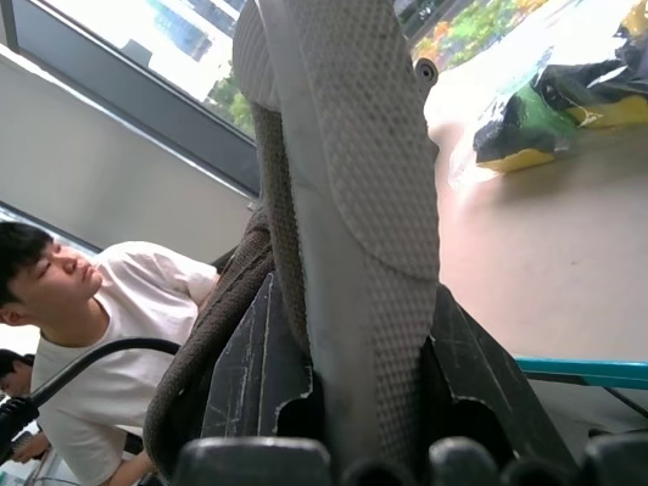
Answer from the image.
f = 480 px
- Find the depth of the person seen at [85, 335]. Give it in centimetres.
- about 97.2 cm
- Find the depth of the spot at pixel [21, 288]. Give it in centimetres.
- about 89.1 cm
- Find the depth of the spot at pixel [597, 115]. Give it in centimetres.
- about 37.4 cm
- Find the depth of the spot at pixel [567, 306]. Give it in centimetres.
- about 34.4 cm
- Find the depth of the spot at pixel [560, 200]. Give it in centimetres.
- about 40.5 cm
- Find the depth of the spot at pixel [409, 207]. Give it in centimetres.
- about 6.4 cm
